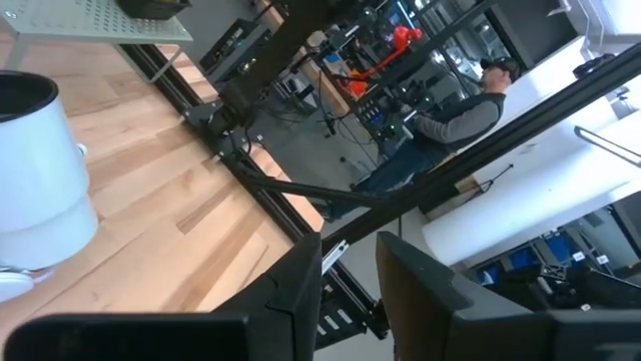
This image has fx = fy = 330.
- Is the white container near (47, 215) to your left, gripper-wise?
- Yes
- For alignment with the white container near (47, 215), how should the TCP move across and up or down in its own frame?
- Left: 243 millimeters / down: 62 millimeters
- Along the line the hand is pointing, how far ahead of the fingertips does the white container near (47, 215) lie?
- 148 millimeters
